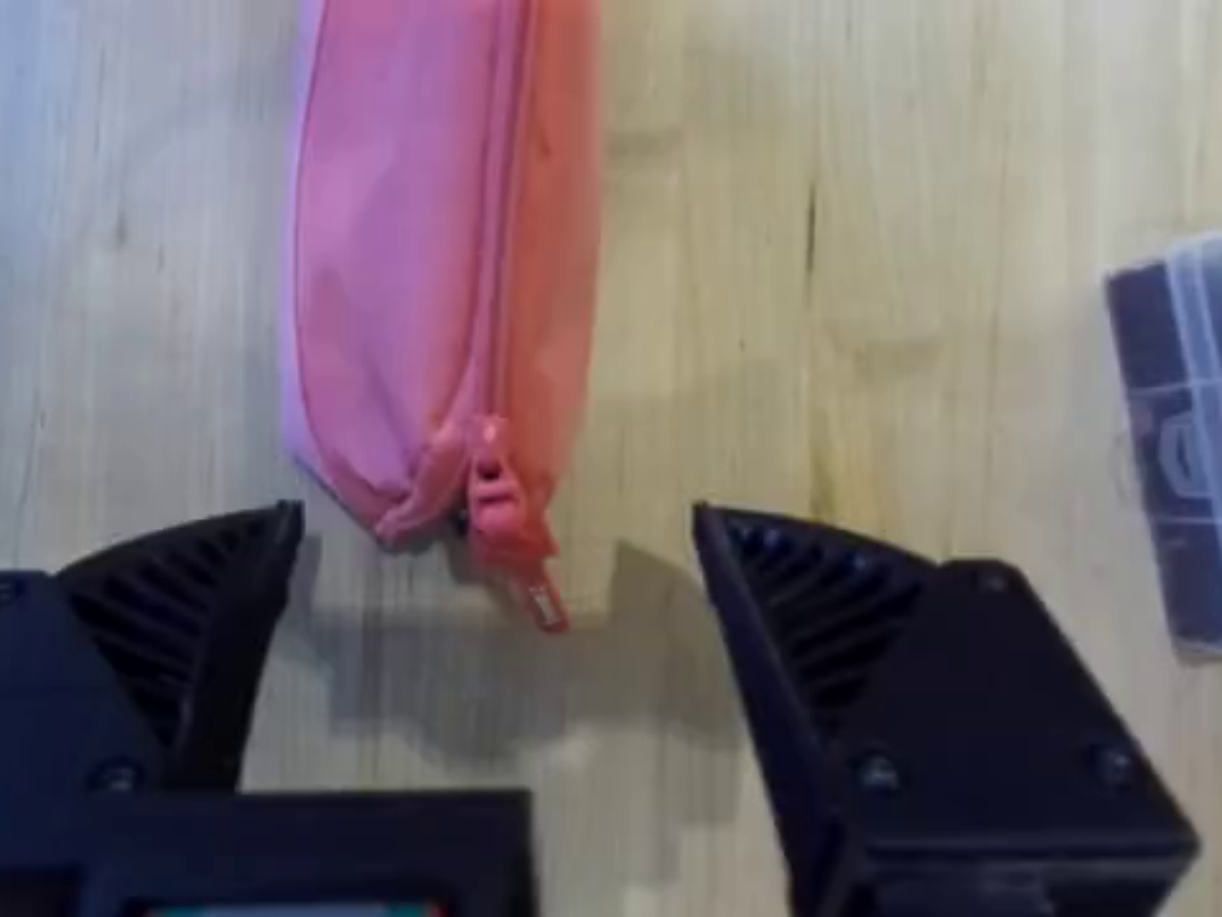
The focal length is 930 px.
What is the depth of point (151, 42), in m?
0.273
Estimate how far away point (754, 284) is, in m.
0.296
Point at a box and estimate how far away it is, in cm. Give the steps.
Location: (1218, 436)
Edges: (1199, 238), (1199, 655)
Size in pixels = 655 − 238 = 417 px
Real size ≈ 13.5 cm
Distance = focal length × real size ÷ size in pixels = 930 × 13.5 ÷ 417 = 30.1 cm
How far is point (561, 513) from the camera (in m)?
0.282
